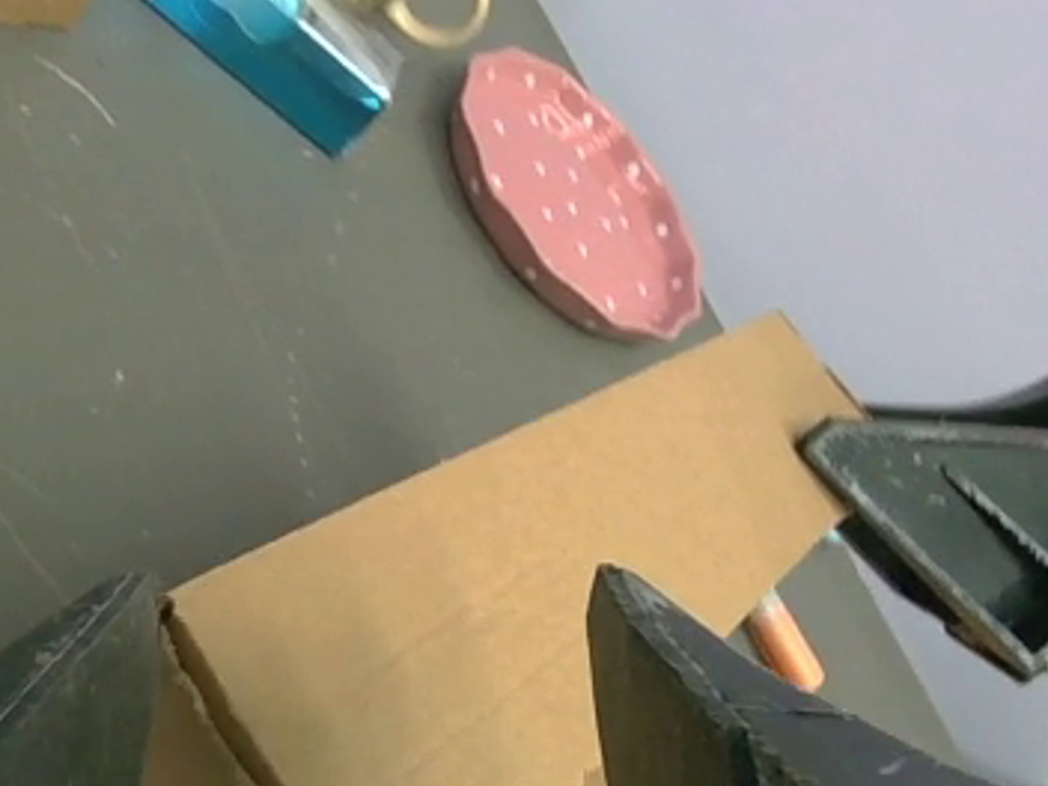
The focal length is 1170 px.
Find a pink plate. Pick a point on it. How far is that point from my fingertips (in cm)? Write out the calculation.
Where the fingertips would meet: at (367, 598), depth ≈ 14.9 cm
Pink plate: at (567, 195), depth ≈ 68.1 cm
Ahead = object depth - fingertip depth = 68.1 - 14.9 = 53.2 cm
Right of the fingertips ≈ 12.0 cm
Down from the fingertips ≈ -16.8 cm
Total distance = sqrt(ahead^2 + right^2 + down^2) = sqrt(53.2^2 + 12.0^2 + (-16.8)^2) = 57.1 cm
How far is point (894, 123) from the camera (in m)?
0.724
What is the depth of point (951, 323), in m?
0.716
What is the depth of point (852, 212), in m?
0.748
